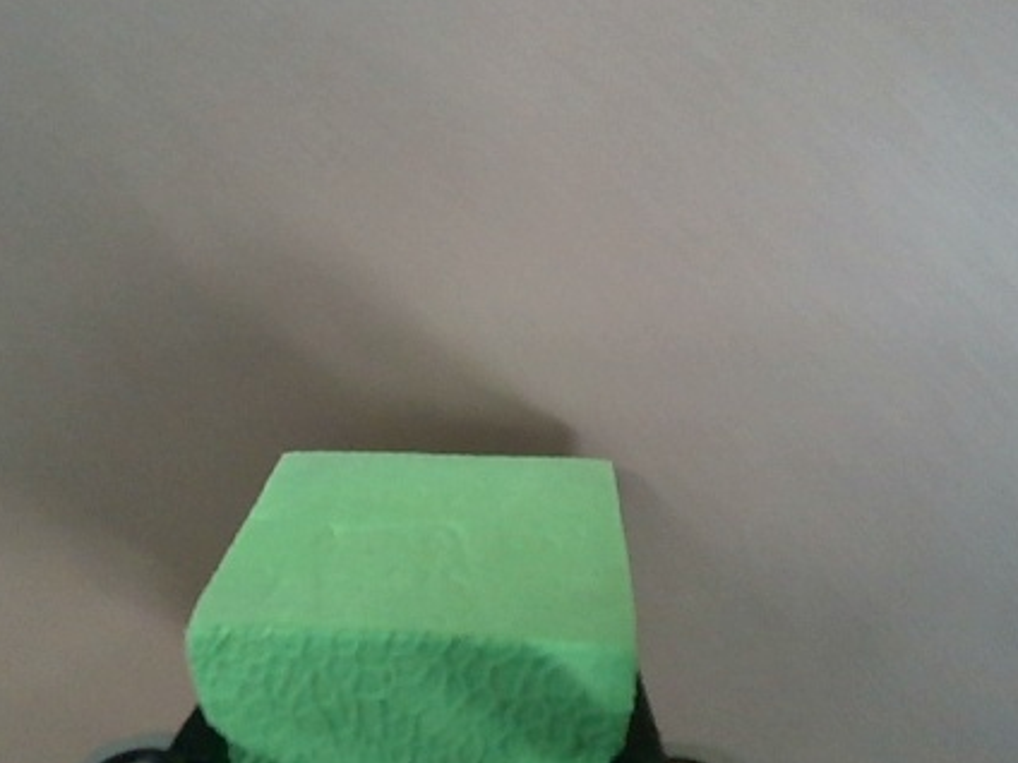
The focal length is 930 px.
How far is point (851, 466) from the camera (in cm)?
17.7
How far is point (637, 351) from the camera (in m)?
0.174
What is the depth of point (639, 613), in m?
0.190
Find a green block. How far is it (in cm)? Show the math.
Position in the image: (414, 627)
Opposite edges: (198, 695), (632, 695)
Span in the image = 632 − 198 = 434 px
Physical span ≈ 5.8 cm
Distance = focal length × physical span ÷ span in the image = 930 × 5.8 ÷ 434 = 12.4 cm
